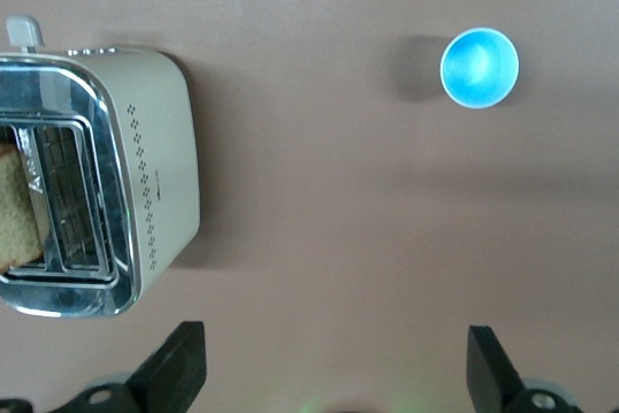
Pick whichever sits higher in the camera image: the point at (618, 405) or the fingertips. In the camera image, the fingertips appear higher than the point at (618, 405).
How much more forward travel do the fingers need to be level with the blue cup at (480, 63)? About 36.2 cm along the axis.
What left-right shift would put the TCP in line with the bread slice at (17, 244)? It comes to 30.5 cm to the left.
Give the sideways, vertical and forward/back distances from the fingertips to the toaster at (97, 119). It needs 21.5 cm to the left, 9.6 cm up and 21.7 cm forward.
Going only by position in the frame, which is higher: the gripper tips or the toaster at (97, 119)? The toaster at (97, 119) is higher in the frame.
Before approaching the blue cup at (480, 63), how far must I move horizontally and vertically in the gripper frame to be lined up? The alignment correction needed for the blue cup at (480, 63) in the gripper frame is 14.2 cm to the right and 16.5 cm up.
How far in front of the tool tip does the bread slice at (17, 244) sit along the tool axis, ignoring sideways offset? 23.5 cm forward.
